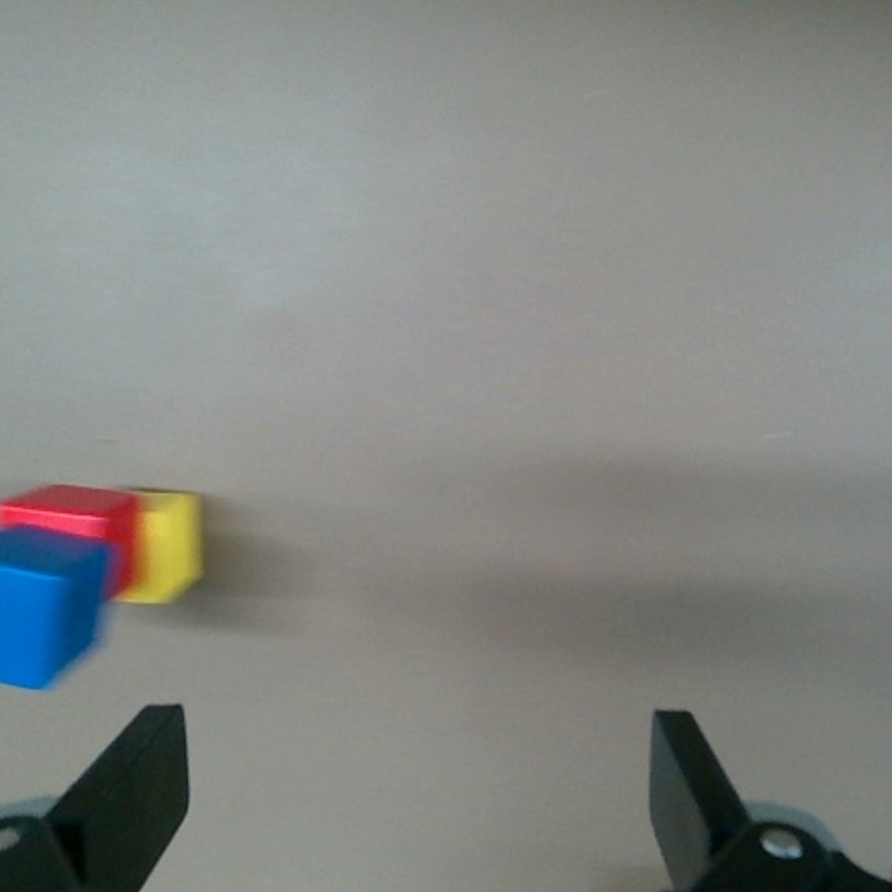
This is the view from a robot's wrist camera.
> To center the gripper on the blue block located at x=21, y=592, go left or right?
left
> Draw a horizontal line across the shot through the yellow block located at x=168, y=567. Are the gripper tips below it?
Yes.
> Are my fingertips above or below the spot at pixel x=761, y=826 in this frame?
Above.
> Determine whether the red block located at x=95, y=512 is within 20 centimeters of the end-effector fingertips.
no
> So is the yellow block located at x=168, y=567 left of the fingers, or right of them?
Left.
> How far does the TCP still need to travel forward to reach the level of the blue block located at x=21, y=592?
Approximately 5.4 inches.
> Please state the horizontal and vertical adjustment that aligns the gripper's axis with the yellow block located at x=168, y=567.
Left by 5.7 inches, down by 1.2 inches.
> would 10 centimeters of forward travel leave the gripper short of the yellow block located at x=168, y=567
yes
